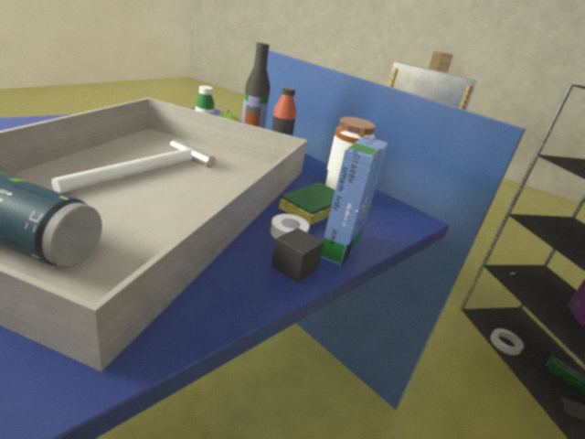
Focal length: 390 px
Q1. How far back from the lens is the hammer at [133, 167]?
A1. It's about 0.704 metres away.

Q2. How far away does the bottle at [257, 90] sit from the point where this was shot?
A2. 0.926 metres or so.

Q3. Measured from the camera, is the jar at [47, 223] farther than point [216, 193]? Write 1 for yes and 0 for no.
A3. 0

